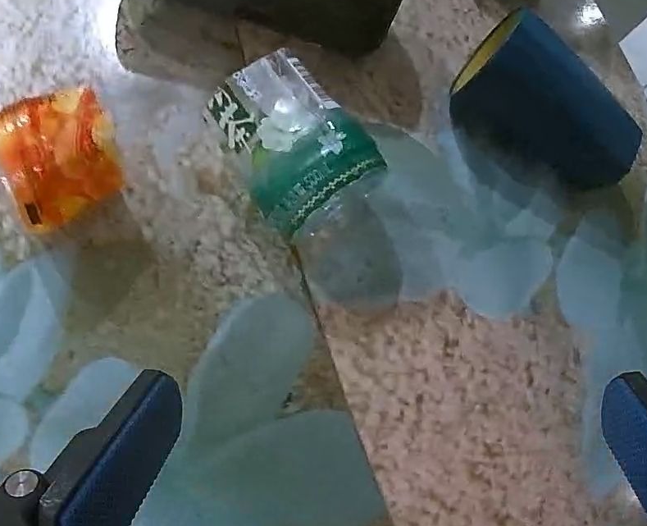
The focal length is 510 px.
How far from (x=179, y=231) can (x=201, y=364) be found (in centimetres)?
7.0

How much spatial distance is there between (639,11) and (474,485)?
2.059m

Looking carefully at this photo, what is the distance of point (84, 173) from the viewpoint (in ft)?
0.693

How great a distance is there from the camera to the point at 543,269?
0.965 ft

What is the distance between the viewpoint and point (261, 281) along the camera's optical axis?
0.859 feet

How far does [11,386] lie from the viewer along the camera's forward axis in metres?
0.224

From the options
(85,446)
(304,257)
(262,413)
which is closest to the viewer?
(85,446)

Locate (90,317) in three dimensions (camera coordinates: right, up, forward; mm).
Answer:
(-122, -29, 241)

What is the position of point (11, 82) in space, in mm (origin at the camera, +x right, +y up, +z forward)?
(-202, 107, 259)

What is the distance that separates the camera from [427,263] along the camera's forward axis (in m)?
0.281

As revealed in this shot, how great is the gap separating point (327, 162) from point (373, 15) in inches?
4.19

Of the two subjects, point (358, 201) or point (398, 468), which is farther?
point (358, 201)

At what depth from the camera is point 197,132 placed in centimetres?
27.4

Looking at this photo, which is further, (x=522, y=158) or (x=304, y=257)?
(x=522, y=158)

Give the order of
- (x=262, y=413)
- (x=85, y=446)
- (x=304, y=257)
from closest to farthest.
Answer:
(x=85, y=446), (x=262, y=413), (x=304, y=257)

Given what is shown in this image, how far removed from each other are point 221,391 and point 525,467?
0.177m

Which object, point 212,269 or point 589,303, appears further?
point 589,303

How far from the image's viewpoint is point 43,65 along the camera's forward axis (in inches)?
10.44

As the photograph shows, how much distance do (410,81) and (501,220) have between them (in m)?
0.108

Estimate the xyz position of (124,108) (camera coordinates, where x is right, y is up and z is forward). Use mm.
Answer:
(-119, 87, 269)

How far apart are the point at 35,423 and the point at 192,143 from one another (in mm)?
176

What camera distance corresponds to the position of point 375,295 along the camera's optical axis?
10.69 inches

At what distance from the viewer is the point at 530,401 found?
0.273 metres
